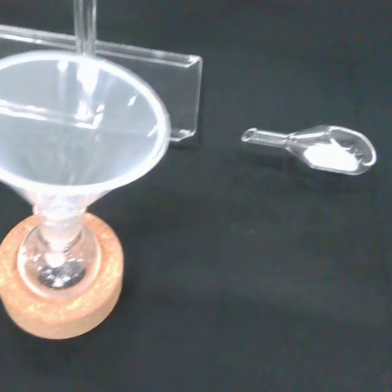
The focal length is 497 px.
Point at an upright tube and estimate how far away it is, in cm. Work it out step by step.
Position in the image: (85, 24)
Edge pixels: (74, 28), (96, 28)
Apparent span = 96 − 74 = 22 px
Real span ≈ 1.6 cm
Distance from the camera = focal length × real span ÷ apparent span = 497 × 1.6 ÷ 22 = 36.1 cm
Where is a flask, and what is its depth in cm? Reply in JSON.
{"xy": [58, 266], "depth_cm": 30.2}
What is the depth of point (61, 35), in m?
0.48
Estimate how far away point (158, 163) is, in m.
0.40
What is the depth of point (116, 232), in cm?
36.5
